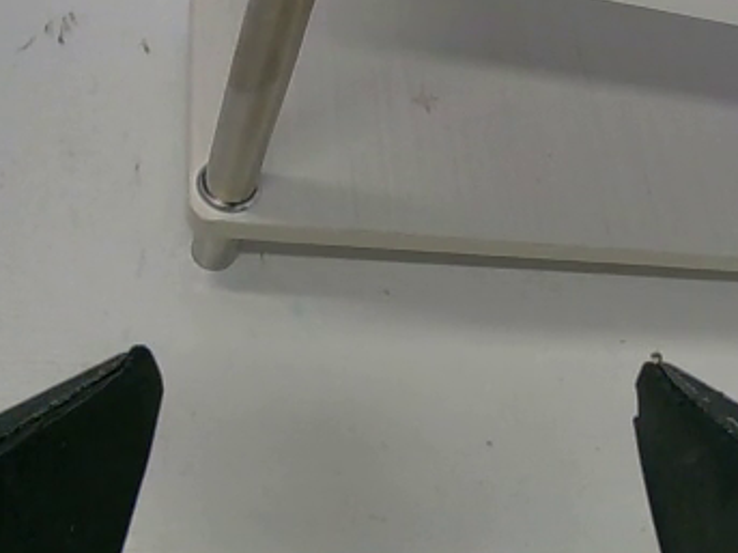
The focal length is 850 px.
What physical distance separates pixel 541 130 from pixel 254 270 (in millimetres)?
185

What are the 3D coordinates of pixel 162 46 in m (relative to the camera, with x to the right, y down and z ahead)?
(-0.125, -0.140, 0.522)

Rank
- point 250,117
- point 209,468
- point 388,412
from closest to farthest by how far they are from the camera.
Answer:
point 250,117, point 209,468, point 388,412

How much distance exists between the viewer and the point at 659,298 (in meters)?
0.546

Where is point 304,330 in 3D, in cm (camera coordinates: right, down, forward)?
(-3.5, 2.9, 46.4)

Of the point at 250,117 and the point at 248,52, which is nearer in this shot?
the point at 248,52

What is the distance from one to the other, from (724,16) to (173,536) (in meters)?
0.607

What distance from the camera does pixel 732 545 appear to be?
0.100 metres

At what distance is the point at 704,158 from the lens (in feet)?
1.715

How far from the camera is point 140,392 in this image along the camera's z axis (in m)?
0.145

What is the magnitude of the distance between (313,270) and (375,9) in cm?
15.8

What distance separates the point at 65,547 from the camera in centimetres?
11.6

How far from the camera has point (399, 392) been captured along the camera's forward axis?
46.3 cm

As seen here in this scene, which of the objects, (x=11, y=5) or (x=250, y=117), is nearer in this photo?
(x=250, y=117)

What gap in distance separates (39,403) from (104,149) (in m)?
0.386

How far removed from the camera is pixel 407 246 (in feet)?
1.450

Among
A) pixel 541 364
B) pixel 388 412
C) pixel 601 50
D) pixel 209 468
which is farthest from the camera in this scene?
pixel 601 50

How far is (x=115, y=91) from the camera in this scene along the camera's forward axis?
498 mm

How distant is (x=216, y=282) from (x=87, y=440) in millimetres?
343

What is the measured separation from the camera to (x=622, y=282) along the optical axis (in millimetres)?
542

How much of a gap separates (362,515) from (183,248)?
172 mm

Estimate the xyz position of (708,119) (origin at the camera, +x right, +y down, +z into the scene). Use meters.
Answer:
(0.225, -0.104, 0.541)

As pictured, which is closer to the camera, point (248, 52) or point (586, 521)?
point (248, 52)
